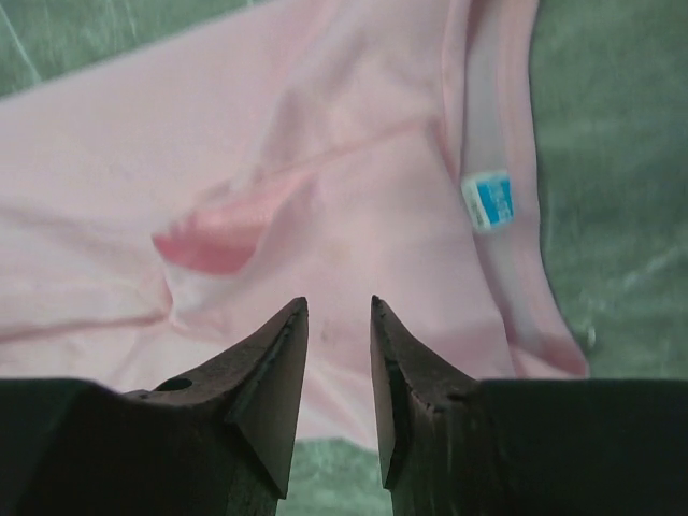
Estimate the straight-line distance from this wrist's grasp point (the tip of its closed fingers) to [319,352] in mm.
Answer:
97

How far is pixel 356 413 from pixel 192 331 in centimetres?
10.9

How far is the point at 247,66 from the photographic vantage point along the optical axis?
0.197 meters

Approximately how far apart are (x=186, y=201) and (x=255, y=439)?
0.182 metres

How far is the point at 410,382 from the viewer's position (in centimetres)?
7.5

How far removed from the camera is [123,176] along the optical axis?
23.2 cm

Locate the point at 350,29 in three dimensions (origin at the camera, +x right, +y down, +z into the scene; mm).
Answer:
(-1, -98, 182)

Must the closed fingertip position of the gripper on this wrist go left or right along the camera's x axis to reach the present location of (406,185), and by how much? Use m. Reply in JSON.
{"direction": "right", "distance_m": 0.031}

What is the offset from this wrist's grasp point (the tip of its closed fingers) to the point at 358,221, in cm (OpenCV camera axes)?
(0.8, -3.5, 5.9)

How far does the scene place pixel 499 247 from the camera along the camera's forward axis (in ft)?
0.642

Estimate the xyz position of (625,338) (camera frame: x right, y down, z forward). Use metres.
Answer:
(0.127, 0.038, 0.195)

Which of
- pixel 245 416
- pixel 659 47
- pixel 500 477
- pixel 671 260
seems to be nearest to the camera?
pixel 500 477

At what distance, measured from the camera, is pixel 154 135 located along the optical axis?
0.722ft

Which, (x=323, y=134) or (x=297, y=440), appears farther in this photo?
(x=297, y=440)

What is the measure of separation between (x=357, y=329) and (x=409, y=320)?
0.029 m

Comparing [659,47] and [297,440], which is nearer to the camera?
[659,47]

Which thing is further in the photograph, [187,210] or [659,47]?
[187,210]

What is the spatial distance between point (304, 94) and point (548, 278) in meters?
0.142

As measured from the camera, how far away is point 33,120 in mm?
235

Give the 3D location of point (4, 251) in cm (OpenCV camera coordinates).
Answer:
(-22.4, -0.3, 26.9)

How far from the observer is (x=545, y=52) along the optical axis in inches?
6.57

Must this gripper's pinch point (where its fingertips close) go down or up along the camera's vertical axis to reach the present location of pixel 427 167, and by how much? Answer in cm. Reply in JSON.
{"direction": "up", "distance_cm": 5.9}

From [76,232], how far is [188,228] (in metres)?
0.078

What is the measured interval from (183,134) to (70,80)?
0.231ft

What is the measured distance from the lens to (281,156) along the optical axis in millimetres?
207

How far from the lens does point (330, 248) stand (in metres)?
0.216

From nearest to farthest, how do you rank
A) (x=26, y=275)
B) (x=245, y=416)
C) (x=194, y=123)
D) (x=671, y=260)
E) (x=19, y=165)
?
(x=245, y=416) → (x=671, y=260) → (x=194, y=123) → (x=19, y=165) → (x=26, y=275)
